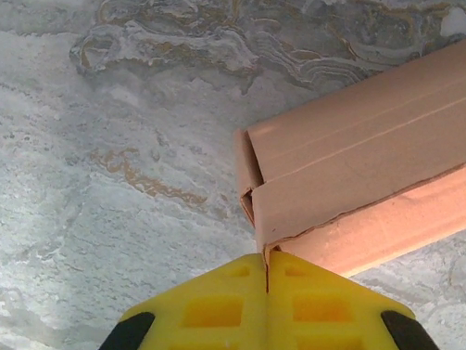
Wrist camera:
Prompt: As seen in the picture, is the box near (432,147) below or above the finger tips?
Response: The box near (432,147) appears above the finger tips in the picture.

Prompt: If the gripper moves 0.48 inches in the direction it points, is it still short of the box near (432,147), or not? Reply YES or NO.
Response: YES

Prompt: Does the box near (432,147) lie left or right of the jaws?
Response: Easy: right.

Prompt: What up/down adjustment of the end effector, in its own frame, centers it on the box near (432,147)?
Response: It's 0.9 inches up in the gripper's frame.

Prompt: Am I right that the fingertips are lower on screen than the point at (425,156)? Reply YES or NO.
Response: YES.

